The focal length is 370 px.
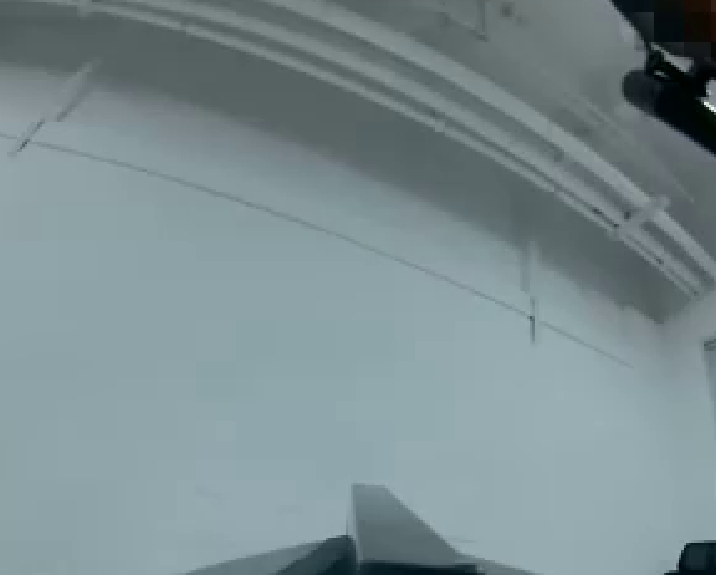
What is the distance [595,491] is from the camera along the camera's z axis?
59.59 inches

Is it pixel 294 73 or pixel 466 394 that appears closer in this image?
pixel 466 394

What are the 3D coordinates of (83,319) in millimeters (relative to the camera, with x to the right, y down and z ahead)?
(-909, 77, 1082)

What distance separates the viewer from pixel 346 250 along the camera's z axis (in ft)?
5.326

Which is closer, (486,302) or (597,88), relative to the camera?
(486,302)

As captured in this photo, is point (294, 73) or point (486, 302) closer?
point (486, 302)

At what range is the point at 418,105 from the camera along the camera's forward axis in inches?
68.32

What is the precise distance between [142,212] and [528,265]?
1.955m

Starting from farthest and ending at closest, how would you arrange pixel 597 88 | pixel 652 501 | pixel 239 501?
pixel 597 88 → pixel 652 501 → pixel 239 501

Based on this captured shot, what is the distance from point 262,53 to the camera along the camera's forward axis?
1.585 m

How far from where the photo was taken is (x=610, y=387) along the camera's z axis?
190.7 cm

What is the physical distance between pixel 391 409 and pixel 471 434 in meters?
0.375

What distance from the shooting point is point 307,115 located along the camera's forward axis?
6.612 ft

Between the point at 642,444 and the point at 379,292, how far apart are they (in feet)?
6.159

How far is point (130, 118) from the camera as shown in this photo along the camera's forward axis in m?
1.597

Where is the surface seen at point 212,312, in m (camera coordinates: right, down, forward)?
(-0.508, 0.078, 1.264)

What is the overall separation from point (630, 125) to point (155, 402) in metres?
3.251

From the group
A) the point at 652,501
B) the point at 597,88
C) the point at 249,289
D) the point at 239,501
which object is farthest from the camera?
the point at 597,88

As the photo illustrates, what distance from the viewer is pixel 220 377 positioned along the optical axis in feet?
3.822

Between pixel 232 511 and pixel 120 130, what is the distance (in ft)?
5.495

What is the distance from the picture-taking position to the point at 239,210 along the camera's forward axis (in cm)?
152.3

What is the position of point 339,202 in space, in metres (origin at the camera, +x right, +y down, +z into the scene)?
(-0.086, -0.398, 1.771)

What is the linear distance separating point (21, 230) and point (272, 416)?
1.176 meters
